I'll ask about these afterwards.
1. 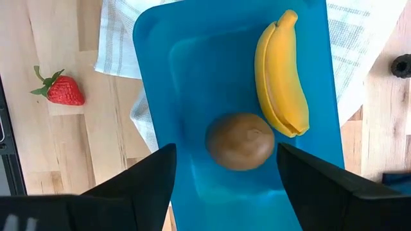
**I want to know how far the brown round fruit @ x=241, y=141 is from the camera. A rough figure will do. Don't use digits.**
One hundred fifty millimetres.

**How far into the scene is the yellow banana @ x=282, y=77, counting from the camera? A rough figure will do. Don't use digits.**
One hundred sixty-six millimetres.

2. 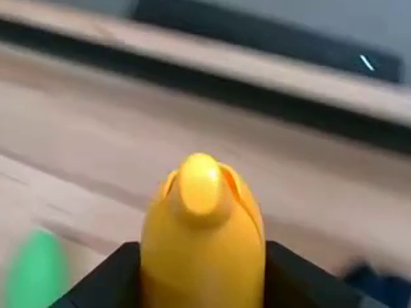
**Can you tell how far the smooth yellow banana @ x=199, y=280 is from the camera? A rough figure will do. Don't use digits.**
Eighty-six millimetres.

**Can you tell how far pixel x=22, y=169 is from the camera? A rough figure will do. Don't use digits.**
Three hundred sixty-eight millimetres.

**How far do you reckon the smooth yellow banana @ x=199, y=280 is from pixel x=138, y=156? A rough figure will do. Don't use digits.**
Two hundred sixty-seven millimetres.

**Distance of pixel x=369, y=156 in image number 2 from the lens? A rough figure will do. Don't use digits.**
Three hundred seven millimetres.

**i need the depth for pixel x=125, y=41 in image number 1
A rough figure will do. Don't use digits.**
Two hundred thirteen millimetres.

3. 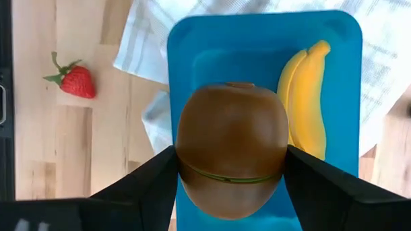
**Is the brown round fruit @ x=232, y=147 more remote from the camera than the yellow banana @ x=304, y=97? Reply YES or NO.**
NO.

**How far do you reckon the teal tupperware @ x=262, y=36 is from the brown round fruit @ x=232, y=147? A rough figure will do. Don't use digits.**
One hundred twenty-five millimetres.

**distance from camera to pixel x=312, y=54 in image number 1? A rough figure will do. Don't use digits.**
One hundred fifty-three millimetres.

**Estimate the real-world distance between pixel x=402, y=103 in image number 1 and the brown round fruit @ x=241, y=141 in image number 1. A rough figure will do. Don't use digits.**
One hundred ninety-one millimetres.

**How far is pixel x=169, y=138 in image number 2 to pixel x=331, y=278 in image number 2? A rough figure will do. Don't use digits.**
Two hundred sixty-seven millimetres.

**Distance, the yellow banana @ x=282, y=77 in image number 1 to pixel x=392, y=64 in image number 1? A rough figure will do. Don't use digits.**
One hundred thirty-five millimetres.

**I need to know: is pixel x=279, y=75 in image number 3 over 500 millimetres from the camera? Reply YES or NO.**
NO.

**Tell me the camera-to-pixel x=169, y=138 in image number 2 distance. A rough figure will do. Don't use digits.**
Three hundred forty-three millimetres.

